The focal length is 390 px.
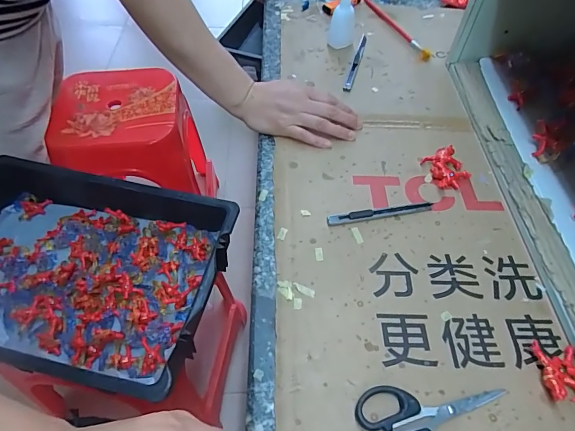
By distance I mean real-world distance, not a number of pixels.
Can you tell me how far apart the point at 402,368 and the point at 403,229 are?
153 mm

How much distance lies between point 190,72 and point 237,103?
70mm

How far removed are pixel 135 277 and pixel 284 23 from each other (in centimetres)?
51.2

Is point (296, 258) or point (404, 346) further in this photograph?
point (296, 258)

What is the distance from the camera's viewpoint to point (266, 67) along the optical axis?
62.9 cm

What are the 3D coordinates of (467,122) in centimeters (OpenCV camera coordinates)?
(25.6, -13.3, 55.6)

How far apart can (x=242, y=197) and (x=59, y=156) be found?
716 mm

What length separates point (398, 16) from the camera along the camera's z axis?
73.3cm

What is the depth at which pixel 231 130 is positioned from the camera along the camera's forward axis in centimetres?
151.7

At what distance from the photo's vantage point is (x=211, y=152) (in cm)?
153.5

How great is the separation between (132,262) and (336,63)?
46.0 cm

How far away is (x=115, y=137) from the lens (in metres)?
0.879

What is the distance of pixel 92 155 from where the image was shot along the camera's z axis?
874mm

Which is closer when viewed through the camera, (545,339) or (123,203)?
(545,339)

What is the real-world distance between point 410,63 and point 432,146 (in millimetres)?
197

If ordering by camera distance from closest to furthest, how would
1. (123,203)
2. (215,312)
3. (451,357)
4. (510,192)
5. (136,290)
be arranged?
1. (451,357)
2. (510,192)
3. (136,290)
4. (123,203)
5. (215,312)

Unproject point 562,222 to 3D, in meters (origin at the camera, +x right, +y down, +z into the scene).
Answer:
(0.299, 0.008, 0.425)

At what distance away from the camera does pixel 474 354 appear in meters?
0.356

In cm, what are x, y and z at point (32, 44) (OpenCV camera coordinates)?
(-49.4, -33.2, 75.6)

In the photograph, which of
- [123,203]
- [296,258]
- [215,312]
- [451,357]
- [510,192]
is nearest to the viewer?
[451,357]

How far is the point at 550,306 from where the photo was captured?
390 mm

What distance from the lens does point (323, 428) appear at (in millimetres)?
313

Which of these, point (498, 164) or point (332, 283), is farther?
point (498, 164)
